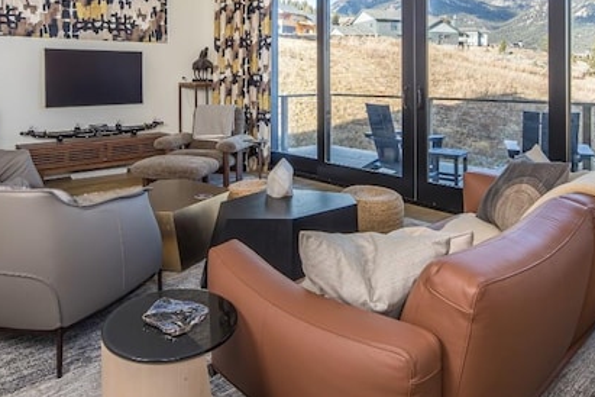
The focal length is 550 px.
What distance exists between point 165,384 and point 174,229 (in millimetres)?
2109

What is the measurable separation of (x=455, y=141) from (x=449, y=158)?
0.17 metres

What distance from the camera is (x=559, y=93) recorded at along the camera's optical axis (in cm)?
412

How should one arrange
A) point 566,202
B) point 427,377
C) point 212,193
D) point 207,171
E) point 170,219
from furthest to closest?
point 207,171 > point 212,193 > point 170,219 > point 566,202 > point 427,377

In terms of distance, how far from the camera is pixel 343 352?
127 cm

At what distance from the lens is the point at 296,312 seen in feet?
4.65

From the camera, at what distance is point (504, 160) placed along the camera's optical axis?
465 centimetres

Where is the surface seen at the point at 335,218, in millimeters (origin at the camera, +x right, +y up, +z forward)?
(220, -114, 3235)

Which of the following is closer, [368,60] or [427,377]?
[427,377]

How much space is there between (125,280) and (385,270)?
152 cm

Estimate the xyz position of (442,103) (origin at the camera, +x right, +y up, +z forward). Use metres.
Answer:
(1.31, 0.86, 4.99)

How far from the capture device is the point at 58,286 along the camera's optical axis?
2196mm

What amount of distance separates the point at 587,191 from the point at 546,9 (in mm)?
2597

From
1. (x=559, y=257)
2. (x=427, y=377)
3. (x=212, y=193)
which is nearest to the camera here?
(x=427, y=377)

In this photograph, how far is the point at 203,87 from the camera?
7171 mm

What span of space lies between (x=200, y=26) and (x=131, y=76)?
1.28 meters

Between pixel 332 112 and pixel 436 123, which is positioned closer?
pixel 436 123

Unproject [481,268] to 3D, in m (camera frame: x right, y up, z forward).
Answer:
(0.42, -0.16, 1.27)

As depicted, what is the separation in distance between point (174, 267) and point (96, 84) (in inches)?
143

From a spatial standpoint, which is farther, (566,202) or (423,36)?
(423,36)

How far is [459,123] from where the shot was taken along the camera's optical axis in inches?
193

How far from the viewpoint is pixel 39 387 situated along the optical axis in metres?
2.14

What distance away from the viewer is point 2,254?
7.17ft
